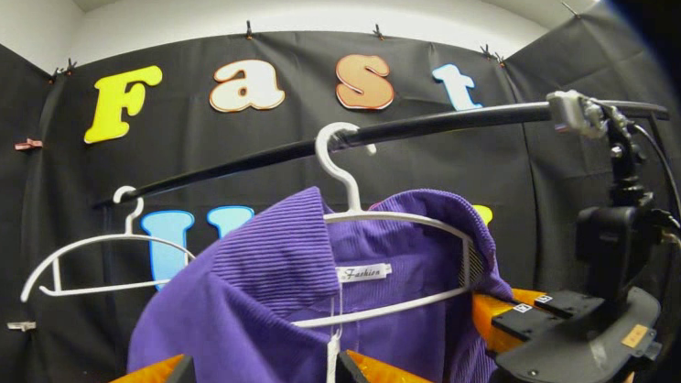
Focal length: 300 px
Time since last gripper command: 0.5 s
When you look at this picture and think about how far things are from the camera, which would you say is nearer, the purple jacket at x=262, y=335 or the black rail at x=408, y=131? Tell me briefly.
The nearer one is the purple jacket.
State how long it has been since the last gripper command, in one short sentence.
It has been 0.5 s since the last gripper command.
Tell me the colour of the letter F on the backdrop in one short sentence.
The letter F is yellow.
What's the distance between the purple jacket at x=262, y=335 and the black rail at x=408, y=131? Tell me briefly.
22.6 centimeters
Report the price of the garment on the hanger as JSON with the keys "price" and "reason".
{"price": null, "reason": "The photo doesn't show what the garment costs."}
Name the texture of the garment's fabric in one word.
Ribbed
